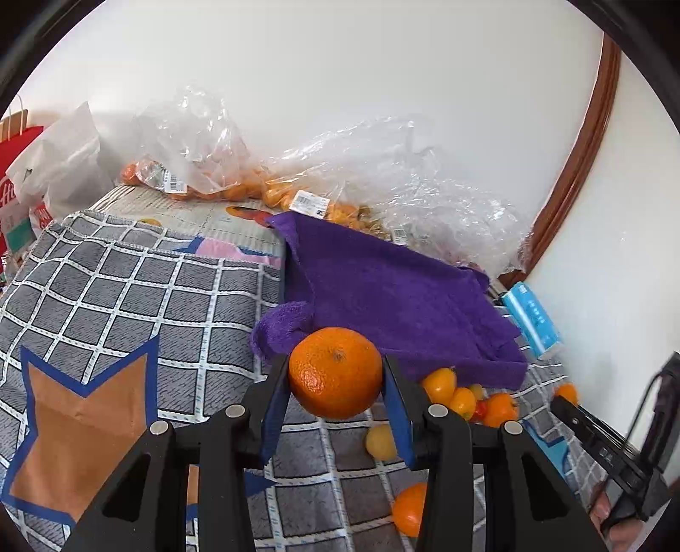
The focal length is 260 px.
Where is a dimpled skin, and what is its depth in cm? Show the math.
Location: (334, 367)
Endpoints: (289, 373), (381, 373)
Apparent span = 381 - 289 = 92 px
Physical span ≈ 3.8 cm
Depth = focal length × physical span / apparent span = 260 × 3.8 / 92 = 10.7 cm
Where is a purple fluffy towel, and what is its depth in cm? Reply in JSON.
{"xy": [423, 311], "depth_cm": 32.6}
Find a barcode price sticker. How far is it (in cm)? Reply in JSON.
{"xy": [308, 204], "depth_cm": 38.5}
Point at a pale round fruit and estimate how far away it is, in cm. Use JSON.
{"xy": [381, 447], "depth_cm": 15.2}
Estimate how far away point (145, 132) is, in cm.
18.8
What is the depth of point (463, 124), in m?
0.407
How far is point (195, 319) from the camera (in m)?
0.184
